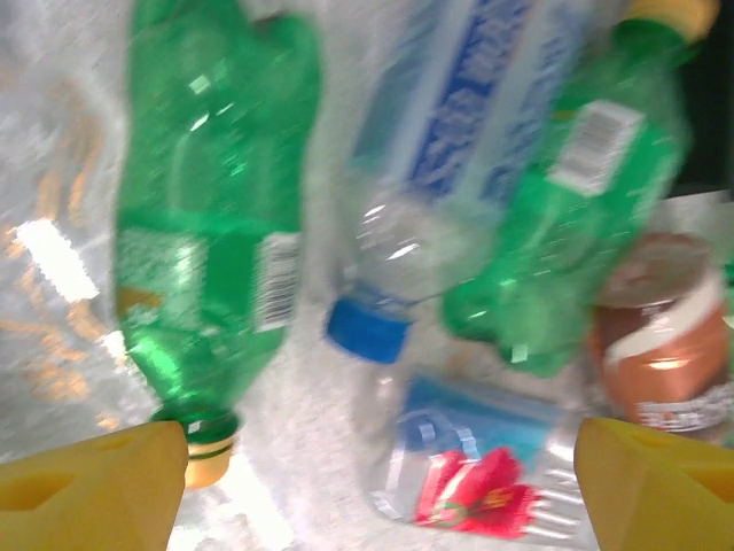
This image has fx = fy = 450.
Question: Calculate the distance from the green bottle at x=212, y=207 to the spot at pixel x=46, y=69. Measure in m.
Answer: 0.095 metres

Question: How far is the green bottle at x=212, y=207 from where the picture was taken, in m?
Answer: 0.129 metres

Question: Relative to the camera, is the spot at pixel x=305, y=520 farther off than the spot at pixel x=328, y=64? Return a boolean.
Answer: true

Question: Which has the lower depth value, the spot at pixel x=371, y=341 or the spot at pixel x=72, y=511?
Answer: the spot at pixel x=72, y=511

